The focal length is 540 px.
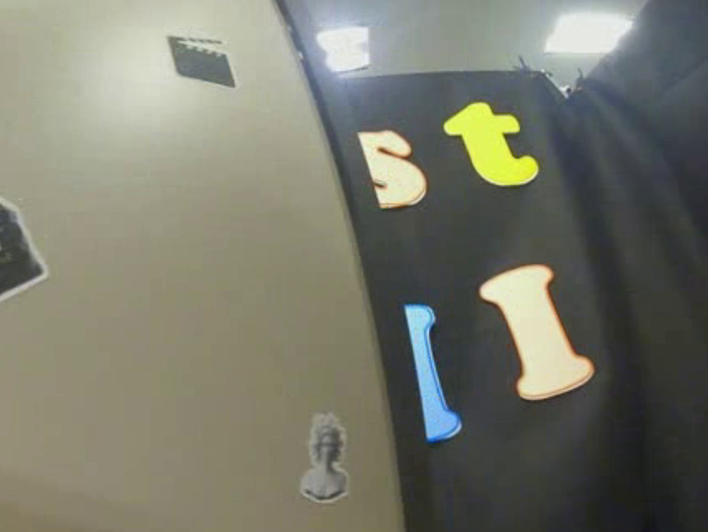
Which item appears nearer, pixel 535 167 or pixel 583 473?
pixel 583 473

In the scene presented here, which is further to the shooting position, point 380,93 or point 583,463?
point 380,93

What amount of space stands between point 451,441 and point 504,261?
1.489 feet

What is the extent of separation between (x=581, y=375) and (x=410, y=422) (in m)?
0.856

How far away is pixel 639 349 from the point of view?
3.246ft

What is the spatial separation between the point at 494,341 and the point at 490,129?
0.637m

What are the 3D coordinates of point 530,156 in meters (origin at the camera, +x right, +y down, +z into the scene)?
(0.463, -0.329, 1.284)

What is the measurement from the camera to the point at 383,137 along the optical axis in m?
1.315

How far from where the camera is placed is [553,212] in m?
1.205

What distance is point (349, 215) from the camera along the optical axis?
0.332 m

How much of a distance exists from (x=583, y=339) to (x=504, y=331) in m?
0.184

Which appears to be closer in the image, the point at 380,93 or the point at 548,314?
the point at 548,314

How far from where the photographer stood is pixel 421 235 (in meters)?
1.186

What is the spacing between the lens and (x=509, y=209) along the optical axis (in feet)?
3.990

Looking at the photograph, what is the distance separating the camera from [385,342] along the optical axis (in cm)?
31.5

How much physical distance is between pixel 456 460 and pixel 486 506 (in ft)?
0.404

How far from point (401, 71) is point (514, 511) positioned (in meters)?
1.278

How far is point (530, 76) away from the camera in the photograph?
1418 mm

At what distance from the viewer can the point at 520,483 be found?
3.066 ft

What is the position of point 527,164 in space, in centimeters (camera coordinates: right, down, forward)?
(44.8, -30.1, 127.4)

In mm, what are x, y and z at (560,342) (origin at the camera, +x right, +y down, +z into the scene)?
(447, 159, 1060)
